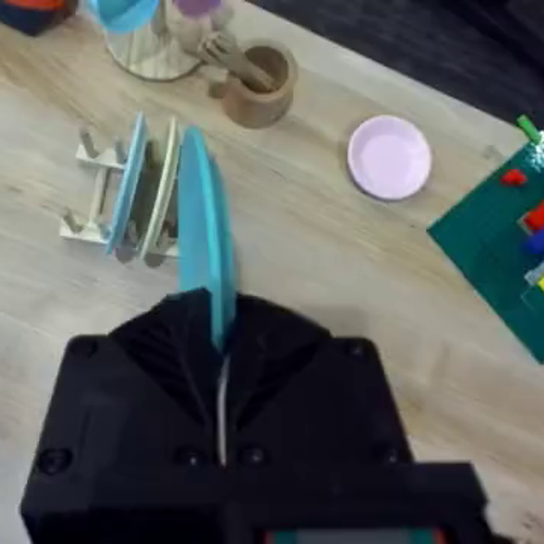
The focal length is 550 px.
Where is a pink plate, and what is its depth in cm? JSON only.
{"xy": [390, 157], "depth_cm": 51.2}
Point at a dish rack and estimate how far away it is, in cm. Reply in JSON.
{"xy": [89, 227], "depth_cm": 47.1}
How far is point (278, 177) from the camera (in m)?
0.51
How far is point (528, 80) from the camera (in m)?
1.49
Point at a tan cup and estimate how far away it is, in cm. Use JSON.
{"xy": [257, 88], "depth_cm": 47.9}
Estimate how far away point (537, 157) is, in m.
0.53
